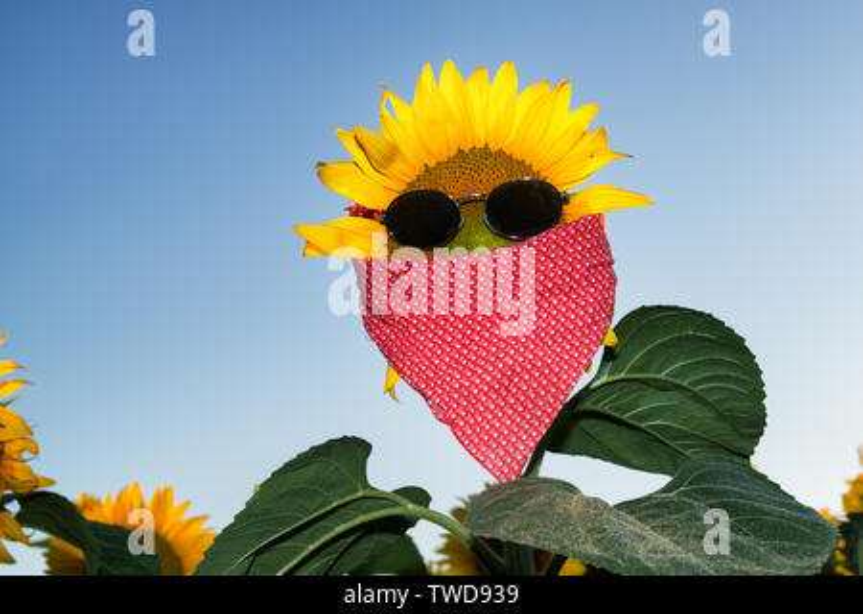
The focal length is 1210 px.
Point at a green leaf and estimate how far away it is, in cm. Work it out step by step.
Position in the image: (662, 522)
Edges: (466, 519), (835, 530)
Apparent size = sqrt((835 - 466)^2 + (530 - 519)^2) = 369 px
Real size ≈ 22.6 cm
Depth = focal length * real size / apparent size = 1210 * 22.6 / 369 = 74.1 cm
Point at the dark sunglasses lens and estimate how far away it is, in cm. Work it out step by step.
Position in the image: (522, 208)
Edges: (486, 217), (562, 198)
Apparent size = sqrt((562 - 486)^2 + (217 - 198)^2) = 78 px
Real size ≈ 6.0 cm
Depth = focal length * real size / apparent size = 1210 * 6.0 / 78 = 93.1 cm
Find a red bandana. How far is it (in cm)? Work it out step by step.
Position in the image: (495, 332)
Edges: (397, 371), (614, 284)
Apparent size = sqrt((614 - 397)^2 + (371 - 284)^2) = 234 px
Real size ≈ 17.4 cm
Depth = focal length * real size / apparent size = 1210 * 17.4 / 234 = 90.0 cm
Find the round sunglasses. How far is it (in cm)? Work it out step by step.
Position in the image: (499, 215)
Edges: (382, 221), (564, 202)
Apparent size = sqrt((564 - 382)^2 + (221 - 202)^2) = 183 px
Real size ≈ 14.0 cm
Depth = focal length * real size / apparent size = 1210 * 14.0 / 183 = 92.6 cm
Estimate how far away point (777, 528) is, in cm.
77.0
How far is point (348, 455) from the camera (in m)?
0.914
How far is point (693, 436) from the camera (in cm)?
99.1
